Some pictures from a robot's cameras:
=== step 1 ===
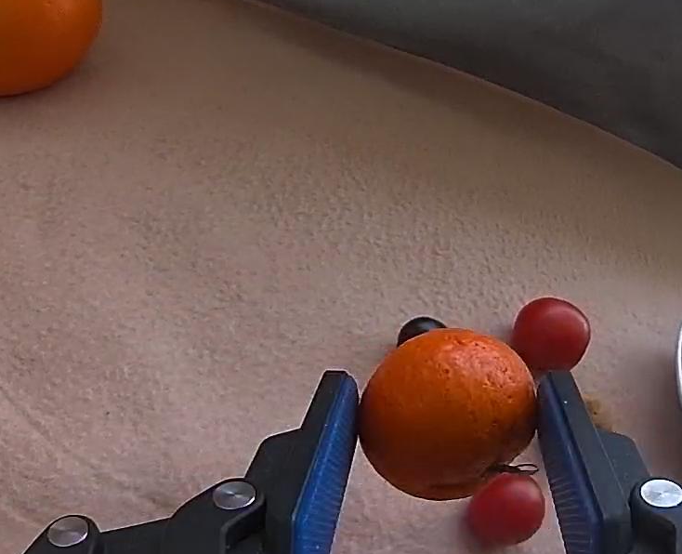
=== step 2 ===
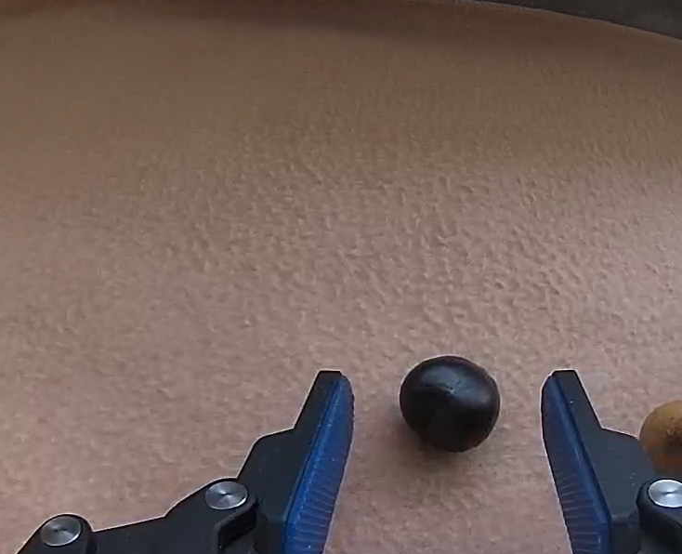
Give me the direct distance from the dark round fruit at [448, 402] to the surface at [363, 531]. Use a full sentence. The segment joining the dark round fruit at [448, 402] and the surface at [363, 531] has a length of 3.6 centimeters.
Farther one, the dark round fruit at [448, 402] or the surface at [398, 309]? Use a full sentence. Depth comparison of the dark round fruit at [448, 402] and the surface at [398, 309]: the farther is the surface at [398, 309].
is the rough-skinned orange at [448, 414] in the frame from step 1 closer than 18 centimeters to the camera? Yes
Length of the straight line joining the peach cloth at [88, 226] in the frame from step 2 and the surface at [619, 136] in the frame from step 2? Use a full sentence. A straight line from the peach cloth at [88, 226] in the frame from step 2 to the surface at [619, 136] in the frame from step 2 would be 21.9 centimeters long.
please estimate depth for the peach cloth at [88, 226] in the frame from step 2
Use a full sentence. As far as I can tell, the peach cloth at [88, 226] in the frame from step 2 is 16.6 centimeters from the camera.
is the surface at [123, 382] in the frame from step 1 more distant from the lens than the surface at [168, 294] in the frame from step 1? No
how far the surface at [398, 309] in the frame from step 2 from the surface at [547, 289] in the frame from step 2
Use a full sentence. The surface at [547, 289] in the frame from step 2 lies at a distance from the surface at [398, 309] in the frame from step 2 of about 5.0 centimeters.
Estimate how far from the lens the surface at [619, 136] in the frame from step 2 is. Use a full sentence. Seen from the camera, the surface at [619, 136] in the frame from step 2 lies at a depth of 23.1 centimeters.
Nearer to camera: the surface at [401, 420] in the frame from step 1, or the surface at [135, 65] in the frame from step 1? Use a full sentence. Depth-wise, of the surface at [401, 420] in the frame from step 1 and the surface at [135, 65] in the frame from step 1, the nearer is the surface at [401, 420] in the frame from step 1.
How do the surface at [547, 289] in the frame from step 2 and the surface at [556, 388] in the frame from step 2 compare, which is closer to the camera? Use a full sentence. Depth-wise, of the surface at [547, 289] in the frame from step 2 and the surface at [556, 388] in the frame from step 2, the nearer is the surface at [556, 388] in the frame from step 2.
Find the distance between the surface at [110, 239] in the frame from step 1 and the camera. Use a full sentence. The estimated depth of the surface at [110, 239] in the frame from step 1 from the camera is 19.9 centimeters.
